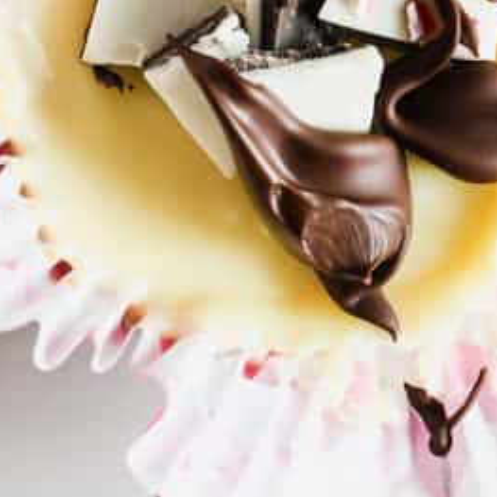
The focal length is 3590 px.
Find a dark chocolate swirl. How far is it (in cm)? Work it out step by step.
Location: (318, 189)
Edges: (188, 48), (397, 333)
Size in pixels = √((397 - 188)² + (333 - 48)²) = 353 px
Physical size ≈ 3.9 cm
Distance from the camera = focal length × physical size / size in pixels = 3590 × 3.9 / 353 = 39.7 cm
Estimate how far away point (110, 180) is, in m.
0.410
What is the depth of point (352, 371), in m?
0.413
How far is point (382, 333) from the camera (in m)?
0.411
